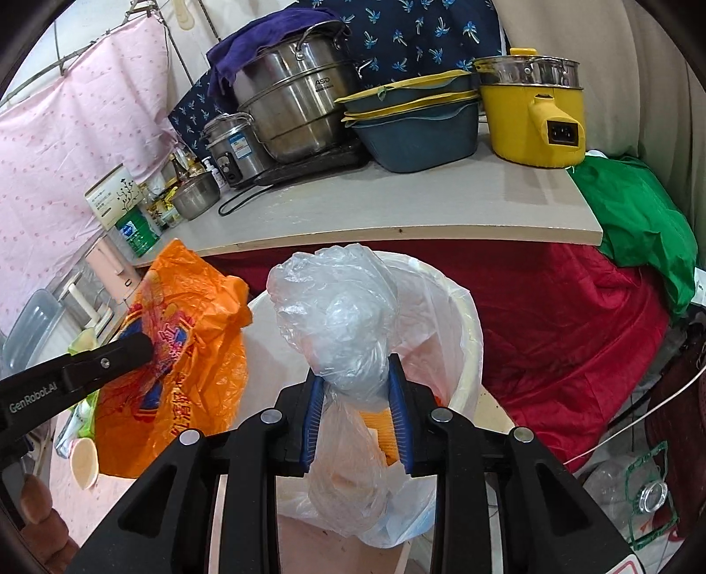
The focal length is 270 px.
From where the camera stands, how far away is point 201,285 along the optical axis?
0.510ft

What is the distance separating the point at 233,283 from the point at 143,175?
4.303 ft

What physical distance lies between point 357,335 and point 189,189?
35.79 inches

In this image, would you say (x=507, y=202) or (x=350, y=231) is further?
(x=350, y=231)

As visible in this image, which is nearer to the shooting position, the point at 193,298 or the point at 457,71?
the point at 193,298

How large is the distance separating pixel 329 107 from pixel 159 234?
2.958 feet

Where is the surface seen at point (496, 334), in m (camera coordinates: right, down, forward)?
(0.267, 0.072, 0.467)

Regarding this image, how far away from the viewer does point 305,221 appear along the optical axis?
1.223ft

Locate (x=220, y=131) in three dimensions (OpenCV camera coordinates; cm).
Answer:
(-40.0, -49.0, 63.3)

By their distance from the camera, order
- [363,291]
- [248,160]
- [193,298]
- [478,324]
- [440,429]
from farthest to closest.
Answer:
1. [248,160]
2. [478,324]
3. [193,298]
4. [363,291]
5. [440,429]

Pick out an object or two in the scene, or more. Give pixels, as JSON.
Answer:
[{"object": "clear plastic bag", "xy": [340, 318]}]

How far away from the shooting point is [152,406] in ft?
0.381

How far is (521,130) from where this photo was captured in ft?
0.854

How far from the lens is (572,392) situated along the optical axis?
40.9 centimetres

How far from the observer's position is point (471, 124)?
32.1cm

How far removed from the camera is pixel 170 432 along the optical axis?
0.116 m

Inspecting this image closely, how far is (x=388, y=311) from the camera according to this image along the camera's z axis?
4.00 inches

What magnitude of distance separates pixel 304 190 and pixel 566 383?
0.654m
